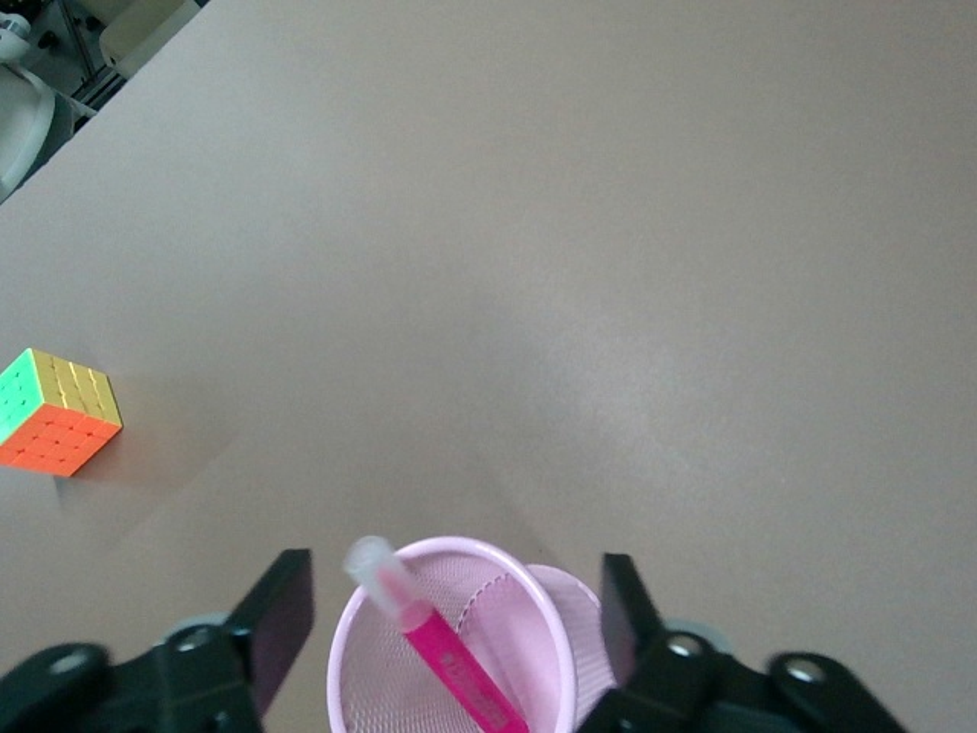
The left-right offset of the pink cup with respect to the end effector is 26 millimeters to the right.
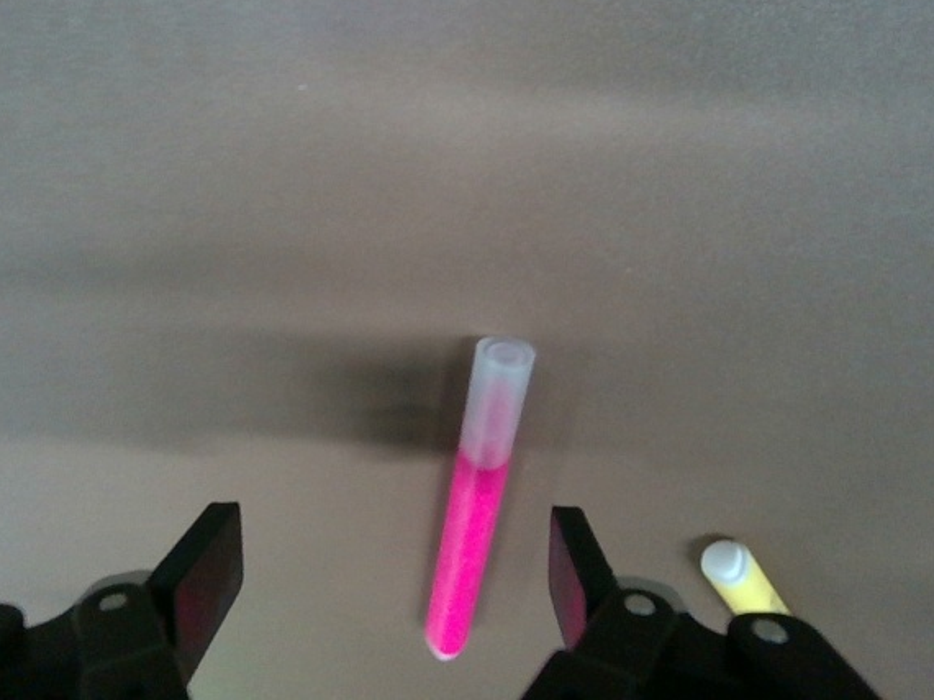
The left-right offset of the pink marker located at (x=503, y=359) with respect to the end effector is 29 millimeters to the right.
